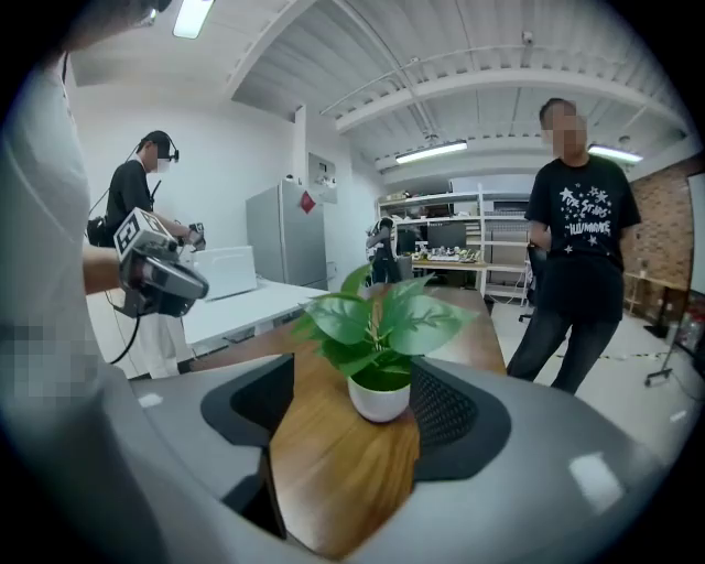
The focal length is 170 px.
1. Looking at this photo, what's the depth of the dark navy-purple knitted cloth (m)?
not in frame
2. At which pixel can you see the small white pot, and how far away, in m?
(379,398), 0.16 meters
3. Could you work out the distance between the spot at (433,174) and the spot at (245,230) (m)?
about 3.42 meters
